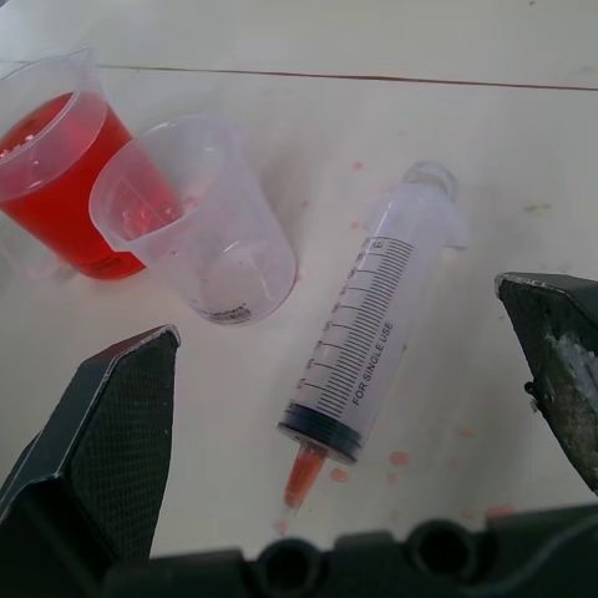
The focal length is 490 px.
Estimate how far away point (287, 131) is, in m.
0.32
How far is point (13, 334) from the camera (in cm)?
30.4
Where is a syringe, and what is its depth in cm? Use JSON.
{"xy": [341, 391], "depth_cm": 18.4}
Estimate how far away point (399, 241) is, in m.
0.21
